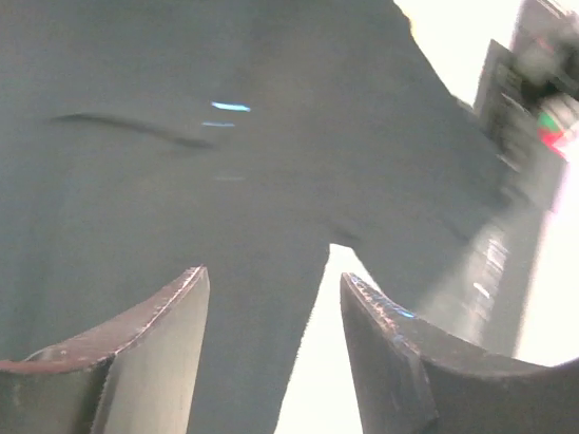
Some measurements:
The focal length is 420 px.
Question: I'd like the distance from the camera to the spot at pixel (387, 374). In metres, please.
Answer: around 0.083 m

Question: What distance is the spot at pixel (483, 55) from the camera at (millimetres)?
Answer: around 413 mm

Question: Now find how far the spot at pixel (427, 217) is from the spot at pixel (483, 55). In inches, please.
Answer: around 6.7 in

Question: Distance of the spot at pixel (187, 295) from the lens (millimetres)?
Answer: around 115 mm

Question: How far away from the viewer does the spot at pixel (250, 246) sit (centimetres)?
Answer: around 34.6 cm

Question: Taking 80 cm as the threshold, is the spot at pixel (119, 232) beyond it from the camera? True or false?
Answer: false

